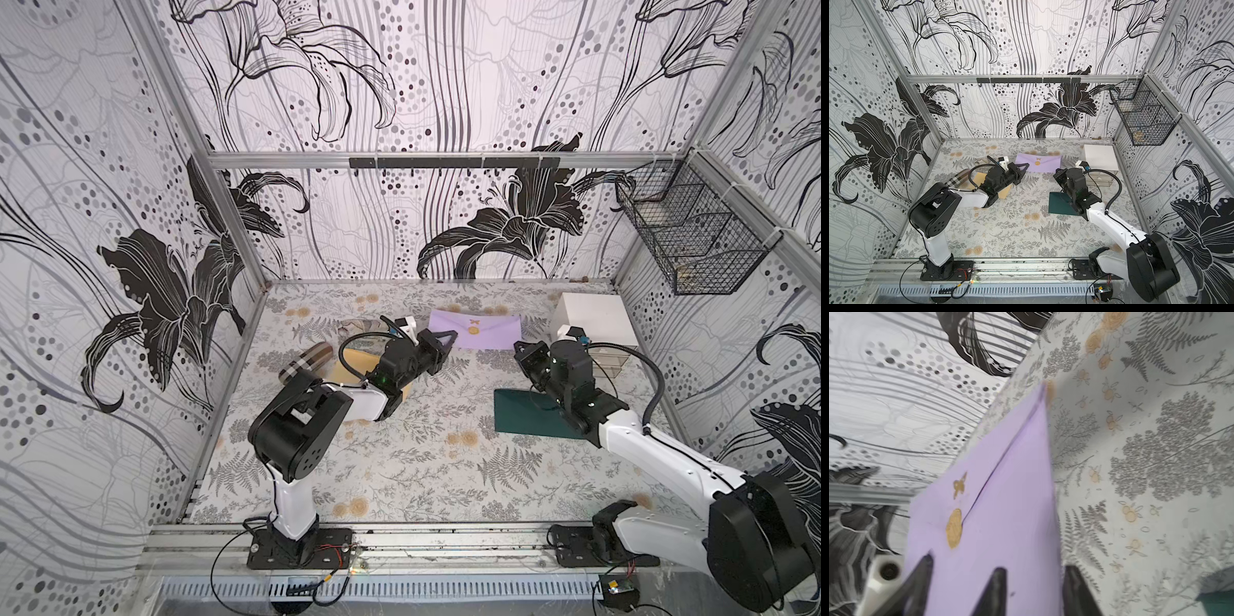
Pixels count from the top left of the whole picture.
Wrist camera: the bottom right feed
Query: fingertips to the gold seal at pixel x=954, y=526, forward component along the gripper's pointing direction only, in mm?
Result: ~82 mm
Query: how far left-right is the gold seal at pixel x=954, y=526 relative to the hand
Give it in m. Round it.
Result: Left 0.06 m
